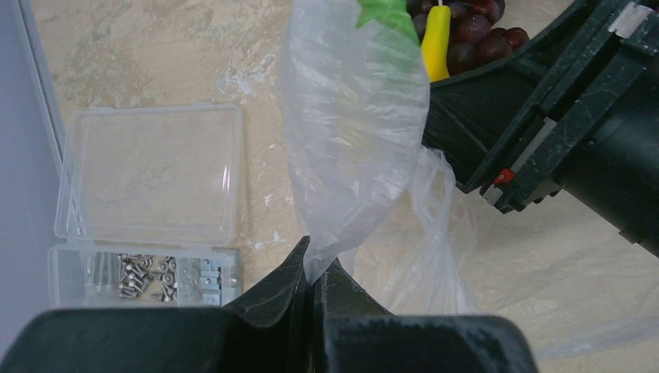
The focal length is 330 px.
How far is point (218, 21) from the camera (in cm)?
32.9
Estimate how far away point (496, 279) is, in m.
0.286
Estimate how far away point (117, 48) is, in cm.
35.4
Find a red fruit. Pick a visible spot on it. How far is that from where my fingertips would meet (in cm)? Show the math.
Where the fingertips would meet: pixel (316, 244), depth ~ 14.8 cm
Red fruit: pixel (474, 26), depth ~ 21.9 cm
Forward = object depth - fingertip depth = 21.9 - 14.8 = 7.1 cm
Right of the fingertips ~ 10.0 cm
Down from the fingertips ~ -13.2 cm
Total distance = sqrt(forward**2 + right**2 + down**2) = sqrt(7.1**2 + 10.0**2 + (-13.2)**2) = 18.0 cm
